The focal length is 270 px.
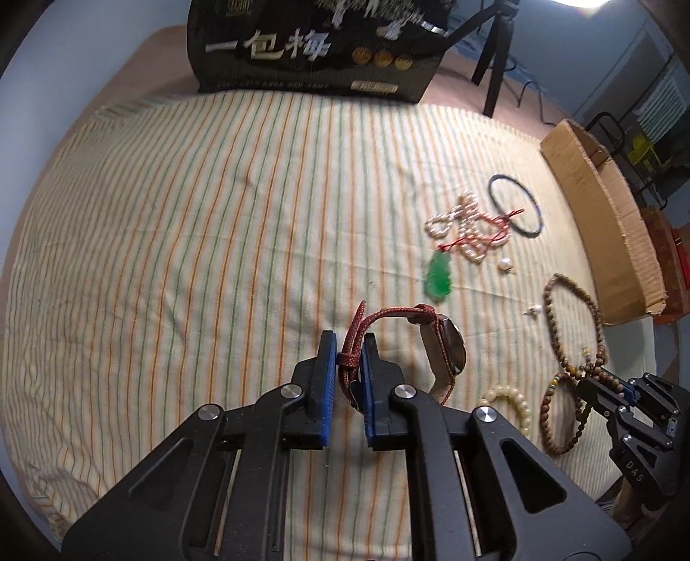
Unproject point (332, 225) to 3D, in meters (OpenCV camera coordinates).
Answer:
(-0.008, -0.029, 0.160)

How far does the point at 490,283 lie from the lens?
166 millimetres

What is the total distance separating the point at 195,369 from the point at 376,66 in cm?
26.9

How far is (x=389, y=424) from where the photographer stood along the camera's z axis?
0.066m

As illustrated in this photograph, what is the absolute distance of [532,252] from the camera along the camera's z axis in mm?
186

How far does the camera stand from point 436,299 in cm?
15.5

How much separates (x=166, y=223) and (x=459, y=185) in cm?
21.8

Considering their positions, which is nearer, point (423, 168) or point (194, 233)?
point (194, 233)

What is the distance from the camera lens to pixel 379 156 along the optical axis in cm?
19.0

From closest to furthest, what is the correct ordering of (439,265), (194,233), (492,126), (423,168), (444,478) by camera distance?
(444,478) < (194,233) < (439,265) < (423,168) < (492,126)

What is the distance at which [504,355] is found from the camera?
0.149 metres

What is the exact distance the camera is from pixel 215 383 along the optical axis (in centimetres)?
11.8

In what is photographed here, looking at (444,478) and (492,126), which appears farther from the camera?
(492,126)

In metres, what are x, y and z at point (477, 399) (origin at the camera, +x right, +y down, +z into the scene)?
(0.082, 0.078, 0.137)

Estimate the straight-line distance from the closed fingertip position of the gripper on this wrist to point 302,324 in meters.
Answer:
0.024

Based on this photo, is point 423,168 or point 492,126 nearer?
point 423,168

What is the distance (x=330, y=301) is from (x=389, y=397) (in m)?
0.076

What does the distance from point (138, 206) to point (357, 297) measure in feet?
0.533

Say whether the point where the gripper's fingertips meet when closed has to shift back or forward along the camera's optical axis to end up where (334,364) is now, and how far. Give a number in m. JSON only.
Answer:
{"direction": "back", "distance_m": 0.035}

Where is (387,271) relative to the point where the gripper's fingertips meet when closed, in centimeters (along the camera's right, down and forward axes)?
(2.5, -3.6, 2.5)

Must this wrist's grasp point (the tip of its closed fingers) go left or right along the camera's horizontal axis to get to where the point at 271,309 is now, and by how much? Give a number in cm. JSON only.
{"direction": "left", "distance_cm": 3.9}

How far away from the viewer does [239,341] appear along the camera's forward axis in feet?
0.419

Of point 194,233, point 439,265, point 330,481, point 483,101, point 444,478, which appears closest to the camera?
point 444,478

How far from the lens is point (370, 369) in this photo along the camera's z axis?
8.8 cm

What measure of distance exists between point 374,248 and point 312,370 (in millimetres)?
91

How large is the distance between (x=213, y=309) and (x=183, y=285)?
23 mm

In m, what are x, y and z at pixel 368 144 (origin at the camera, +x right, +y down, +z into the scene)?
(0.018, -0.101, 0.193)
